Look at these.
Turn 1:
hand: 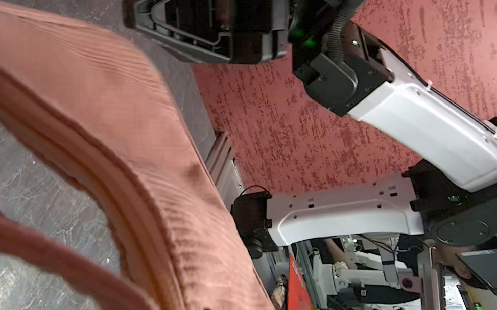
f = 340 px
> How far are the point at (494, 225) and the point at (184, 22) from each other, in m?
0.410 m
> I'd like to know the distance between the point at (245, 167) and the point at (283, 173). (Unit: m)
0.095 m
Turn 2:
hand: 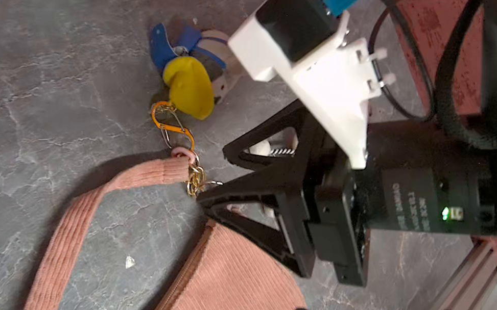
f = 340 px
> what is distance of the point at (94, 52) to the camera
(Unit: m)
0.279 m
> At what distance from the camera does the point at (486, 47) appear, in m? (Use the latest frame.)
0.148 m
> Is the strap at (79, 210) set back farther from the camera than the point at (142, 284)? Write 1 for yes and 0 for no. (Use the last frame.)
0
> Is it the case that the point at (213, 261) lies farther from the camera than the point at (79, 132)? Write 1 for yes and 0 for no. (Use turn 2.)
1
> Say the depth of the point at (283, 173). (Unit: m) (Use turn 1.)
0.894 m
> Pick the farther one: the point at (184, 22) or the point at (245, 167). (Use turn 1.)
The point at (245, 167)
